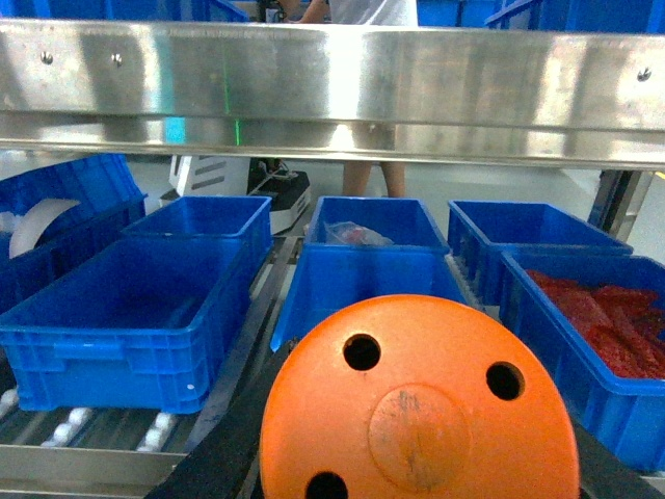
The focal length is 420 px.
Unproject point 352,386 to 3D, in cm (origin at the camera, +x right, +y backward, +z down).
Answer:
(0.2, -6.6, 2.0)

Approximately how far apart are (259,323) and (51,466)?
1.409ft

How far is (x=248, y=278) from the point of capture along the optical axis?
3.676ft

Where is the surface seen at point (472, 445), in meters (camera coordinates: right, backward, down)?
(0.020, -0.064, 0.029)

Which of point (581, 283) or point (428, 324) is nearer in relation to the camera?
point (428, 324)

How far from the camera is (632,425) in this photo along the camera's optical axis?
592 mm

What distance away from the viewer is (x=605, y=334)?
0.831 meters

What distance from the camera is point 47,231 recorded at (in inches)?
39.68

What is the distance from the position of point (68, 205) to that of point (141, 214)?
1.343ft

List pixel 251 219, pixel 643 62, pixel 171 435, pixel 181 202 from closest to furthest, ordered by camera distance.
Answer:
pixel 643 62, pixel 171 435, pixel 251 219, pixel 181 202

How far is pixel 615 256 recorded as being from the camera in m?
0.972

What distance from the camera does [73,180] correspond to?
1.116m

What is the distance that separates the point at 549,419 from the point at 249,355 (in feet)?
2.718

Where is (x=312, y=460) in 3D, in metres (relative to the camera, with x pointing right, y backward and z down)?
(-0.004, -0.064, 0.031)

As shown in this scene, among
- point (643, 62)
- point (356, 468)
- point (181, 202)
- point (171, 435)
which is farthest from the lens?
point (181, 202)

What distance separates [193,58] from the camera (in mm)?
325

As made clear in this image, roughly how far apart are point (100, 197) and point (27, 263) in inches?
13.86

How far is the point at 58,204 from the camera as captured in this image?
986mm

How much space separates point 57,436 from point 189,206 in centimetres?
92.5

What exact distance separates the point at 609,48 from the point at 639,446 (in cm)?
57.3

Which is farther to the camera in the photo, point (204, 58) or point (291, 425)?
point (204, 58)

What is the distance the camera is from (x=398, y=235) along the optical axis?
143.4cm

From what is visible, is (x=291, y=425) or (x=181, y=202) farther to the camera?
(x=181, y=202)
